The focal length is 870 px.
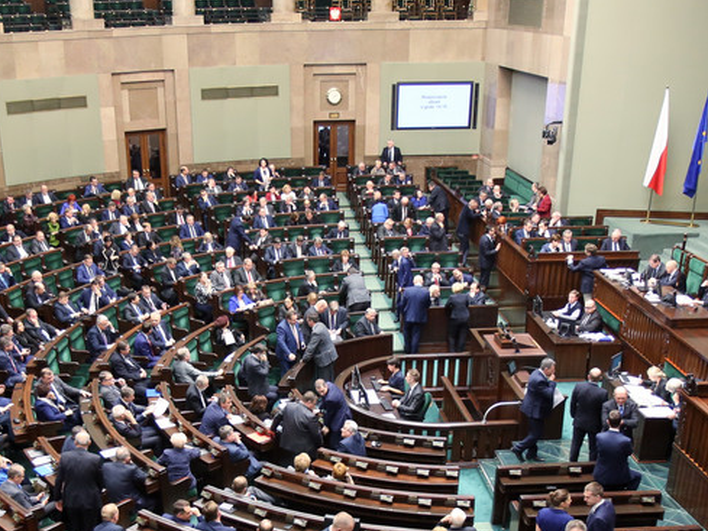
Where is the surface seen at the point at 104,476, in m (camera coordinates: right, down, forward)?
(-2.17, 1.83, 7.24)

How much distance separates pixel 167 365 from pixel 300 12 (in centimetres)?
1456

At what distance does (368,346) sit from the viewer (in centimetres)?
1246

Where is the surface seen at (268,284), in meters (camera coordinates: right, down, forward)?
(-1.38, 0.31, 13.66)

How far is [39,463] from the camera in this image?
7.81 m

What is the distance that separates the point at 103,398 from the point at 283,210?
9364 millimetres

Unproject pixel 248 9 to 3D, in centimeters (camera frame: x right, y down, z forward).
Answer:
(-272, -640, 2222)

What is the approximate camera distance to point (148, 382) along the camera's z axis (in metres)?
10.2

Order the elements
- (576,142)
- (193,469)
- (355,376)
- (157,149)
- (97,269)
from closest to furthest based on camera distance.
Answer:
1. (193,469)
2. (355,376)
3. (97,269)
4. (576,142)
5. (157,149)

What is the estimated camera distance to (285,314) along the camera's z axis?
38.5ft

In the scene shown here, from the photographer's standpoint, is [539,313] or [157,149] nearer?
[539,313]

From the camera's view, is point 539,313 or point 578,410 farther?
point 539,313

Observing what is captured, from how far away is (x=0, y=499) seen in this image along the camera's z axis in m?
7.12

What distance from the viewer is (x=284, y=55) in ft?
71.8

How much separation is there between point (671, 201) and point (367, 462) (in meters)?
11.7

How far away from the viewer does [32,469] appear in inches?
314

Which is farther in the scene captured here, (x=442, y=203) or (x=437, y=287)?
(x=442, y=203)

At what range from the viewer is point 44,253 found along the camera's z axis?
15081 mm

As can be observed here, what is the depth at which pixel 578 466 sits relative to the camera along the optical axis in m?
8.51

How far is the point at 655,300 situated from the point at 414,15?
14.0m

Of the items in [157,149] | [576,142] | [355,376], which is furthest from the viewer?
[157,149]

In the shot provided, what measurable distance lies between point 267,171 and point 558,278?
27.8ft

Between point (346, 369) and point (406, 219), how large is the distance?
5.66m
